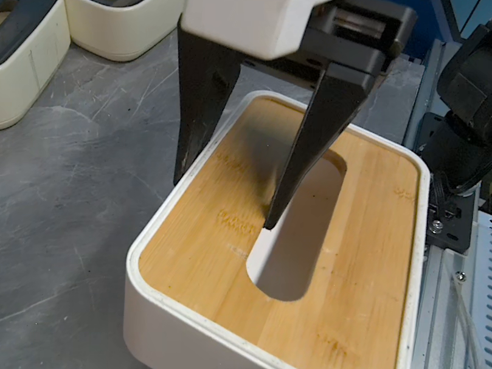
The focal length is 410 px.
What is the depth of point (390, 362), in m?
0.17
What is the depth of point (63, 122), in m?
0.46
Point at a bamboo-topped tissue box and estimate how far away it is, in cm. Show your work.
Location: (272, 319)
Edge pixels: (171, 193), (412, 339)
Size in pixels = sqrt((412 - 171)^2 + (339 - 193)^2) = 282 px
Real size: about 12.1 cm
Distance from the camera = focal length * real size / size in pixels = 410 * 12.1 / 282 = 17.6 cm
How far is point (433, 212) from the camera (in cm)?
41.7
